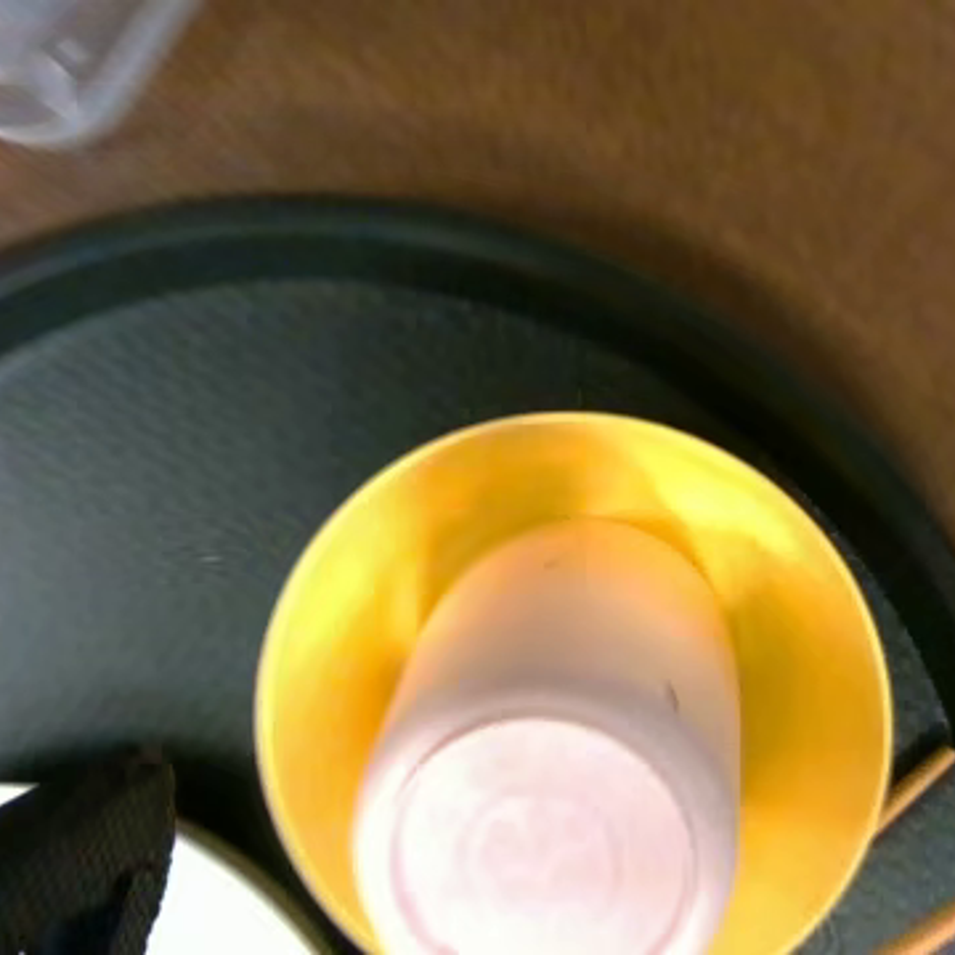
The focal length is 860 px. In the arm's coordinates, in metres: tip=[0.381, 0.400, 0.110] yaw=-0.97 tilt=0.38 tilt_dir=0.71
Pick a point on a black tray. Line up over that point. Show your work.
Black tray: at (46, 476)
Where the gripper would land: (585, 713)
Error right in the image ≈ -0.142 m
Error up in the image ≈ 0.027 m
Image right, in the arm's axes = (cos(yaw), sin(yaw)) = (cos(-0.97), sin(-0.97)) = (0.565, -0.825)
Image up, in the arm's axes = (-sin(yaw), cos(yaw)) = (0.825, 0.565)
Move = error right × image right + error up × image up = -0.142 × (0.565, -0.825) + 0.027 × (0.825, 0.565) = (-0.058, 0.132) m
New position = tip + move = (0.381, 0.400) + (-0.058, 0.132) = (0.323, 0.532) m
Length of the move = √((-0.058)² + 0.132²) = 0.144 m
Lined up before the move (within 0.02 m)? 0.144 ≥ 0.02, so no
